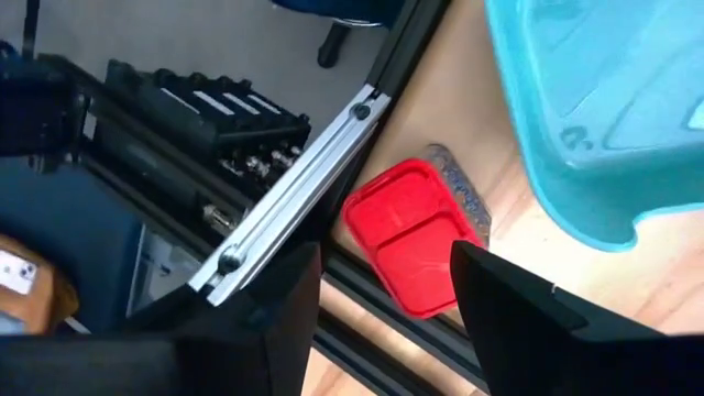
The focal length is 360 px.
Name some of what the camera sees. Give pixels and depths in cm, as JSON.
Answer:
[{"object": "red tray", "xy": [413, 235], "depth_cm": 15.7}, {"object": "black rail", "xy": [403, 50], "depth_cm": 21.8}]

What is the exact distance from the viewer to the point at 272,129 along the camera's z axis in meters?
0.37

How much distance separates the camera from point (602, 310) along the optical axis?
0.211ft

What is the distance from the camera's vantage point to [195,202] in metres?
0.29

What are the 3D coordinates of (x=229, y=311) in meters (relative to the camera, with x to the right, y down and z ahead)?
(-0.022, 0.020, 0.064)

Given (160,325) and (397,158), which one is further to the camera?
(397,158)

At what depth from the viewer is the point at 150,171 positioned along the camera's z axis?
299 mm

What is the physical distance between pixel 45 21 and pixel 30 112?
1.81 m

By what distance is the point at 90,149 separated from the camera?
1.007 feet

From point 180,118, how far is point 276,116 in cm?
12.4

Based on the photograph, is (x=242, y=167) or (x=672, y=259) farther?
(x=242, y=167)

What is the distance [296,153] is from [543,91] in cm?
28.8

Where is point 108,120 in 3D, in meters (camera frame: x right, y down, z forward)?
(-0.200, -0.064, 0.289)

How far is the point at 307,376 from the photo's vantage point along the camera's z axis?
0.29 m

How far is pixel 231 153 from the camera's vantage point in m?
0.31

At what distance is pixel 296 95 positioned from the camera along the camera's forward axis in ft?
3.98

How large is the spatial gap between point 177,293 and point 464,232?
0.13 meters

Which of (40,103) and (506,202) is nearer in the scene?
(506,202)
